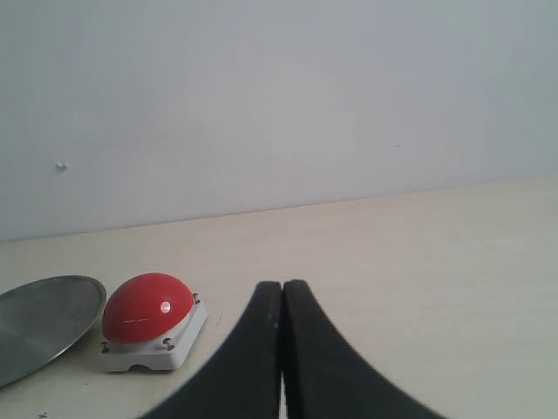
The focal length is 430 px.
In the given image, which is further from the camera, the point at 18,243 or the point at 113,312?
the point at 18,243

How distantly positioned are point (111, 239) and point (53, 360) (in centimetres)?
27.4

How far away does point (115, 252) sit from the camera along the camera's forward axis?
659 mm

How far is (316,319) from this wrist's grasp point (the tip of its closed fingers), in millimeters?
28

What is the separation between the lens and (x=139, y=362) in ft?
1.34

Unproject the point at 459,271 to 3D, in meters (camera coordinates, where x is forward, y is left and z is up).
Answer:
(0.476, -0.200, -0.086)

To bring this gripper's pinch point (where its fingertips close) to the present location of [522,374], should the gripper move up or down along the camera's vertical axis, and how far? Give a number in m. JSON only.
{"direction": "down", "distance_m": 0.109}

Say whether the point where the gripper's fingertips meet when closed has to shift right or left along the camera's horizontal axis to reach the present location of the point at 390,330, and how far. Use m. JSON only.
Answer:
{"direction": "right", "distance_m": 0.105}

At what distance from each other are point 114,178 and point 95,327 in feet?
0.91

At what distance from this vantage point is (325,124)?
25.13 inches

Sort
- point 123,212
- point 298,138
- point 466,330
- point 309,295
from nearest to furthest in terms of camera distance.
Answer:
point 309,295 < point 466,330 < point 298,138 < point 123,212

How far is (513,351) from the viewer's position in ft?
1.19

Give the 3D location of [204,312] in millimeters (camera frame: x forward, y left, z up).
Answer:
(466, 79, -130)

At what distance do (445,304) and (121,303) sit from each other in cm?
31.9

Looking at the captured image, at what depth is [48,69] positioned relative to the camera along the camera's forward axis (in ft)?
2.06

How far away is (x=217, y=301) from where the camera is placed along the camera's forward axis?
1.640ft

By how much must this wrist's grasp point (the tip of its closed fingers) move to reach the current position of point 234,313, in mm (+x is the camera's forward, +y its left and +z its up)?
(354, 49, -99)

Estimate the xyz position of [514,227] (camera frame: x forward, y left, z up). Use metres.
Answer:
(0.540, -0.296, -0.043)

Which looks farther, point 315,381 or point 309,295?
point 309,295

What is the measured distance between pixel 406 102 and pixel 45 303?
0.55 meters

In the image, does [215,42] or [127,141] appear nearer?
[215,42]

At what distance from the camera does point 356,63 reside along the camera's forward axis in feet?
1.96

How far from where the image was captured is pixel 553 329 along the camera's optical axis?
37.7cm

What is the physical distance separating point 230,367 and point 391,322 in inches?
14.75

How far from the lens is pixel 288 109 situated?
632 mm

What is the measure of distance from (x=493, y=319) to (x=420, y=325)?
0.213 feet

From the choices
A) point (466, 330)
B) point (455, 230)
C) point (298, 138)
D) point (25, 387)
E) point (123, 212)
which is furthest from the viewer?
point (123, 212)
